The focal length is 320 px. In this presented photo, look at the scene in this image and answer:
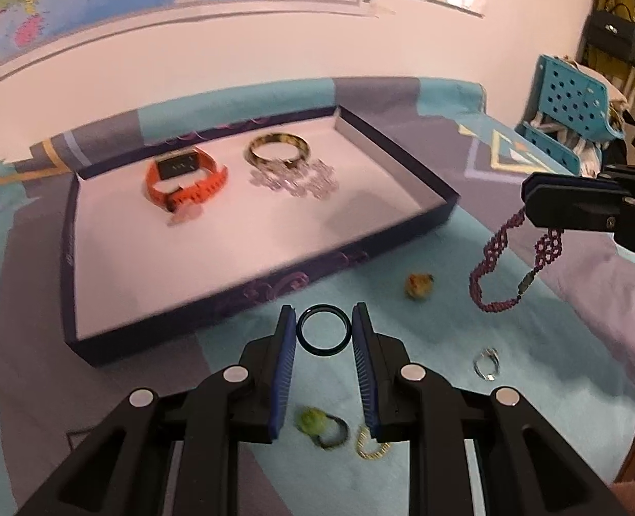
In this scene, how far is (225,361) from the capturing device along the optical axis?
0.17m

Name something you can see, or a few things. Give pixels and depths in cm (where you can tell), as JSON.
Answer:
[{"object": "gold bangle", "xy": [277, 149]}, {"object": "dark ring", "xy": [323, 330]}, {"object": "orange watch", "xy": [185, 182]}, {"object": "yellow charm", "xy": [419, 284], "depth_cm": 20.3}, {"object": "navy tray", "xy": [269, 284], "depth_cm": 18.1}, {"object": "green-stone ring", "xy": [321, 425]}]

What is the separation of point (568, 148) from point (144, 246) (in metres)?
0.96

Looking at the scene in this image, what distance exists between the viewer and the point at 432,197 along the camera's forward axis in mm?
265

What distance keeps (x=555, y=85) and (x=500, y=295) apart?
30.94 inches

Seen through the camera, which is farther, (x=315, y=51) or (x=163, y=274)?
(x=315, y=51)

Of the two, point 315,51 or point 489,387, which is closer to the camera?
point 489,387

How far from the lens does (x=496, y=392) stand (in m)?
0.07

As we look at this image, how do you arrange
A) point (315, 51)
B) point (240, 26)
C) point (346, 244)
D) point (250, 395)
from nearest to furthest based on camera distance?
point (250, 395)
point (346, 244)
point (240, 26)
point (315, 51)

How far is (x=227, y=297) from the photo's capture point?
168 millimetres

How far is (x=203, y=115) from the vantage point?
1.045ft

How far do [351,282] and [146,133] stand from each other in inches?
10.86

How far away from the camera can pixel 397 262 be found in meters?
0.23

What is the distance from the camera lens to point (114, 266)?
7.73 inches

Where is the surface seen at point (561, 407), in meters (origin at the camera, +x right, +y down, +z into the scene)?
(0.165, 0.107, 0.148)

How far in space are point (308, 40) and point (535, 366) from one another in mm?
422

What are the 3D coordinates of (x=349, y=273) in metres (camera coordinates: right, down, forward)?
(0.022, 0.011, 0.218)

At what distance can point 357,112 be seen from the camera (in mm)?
419
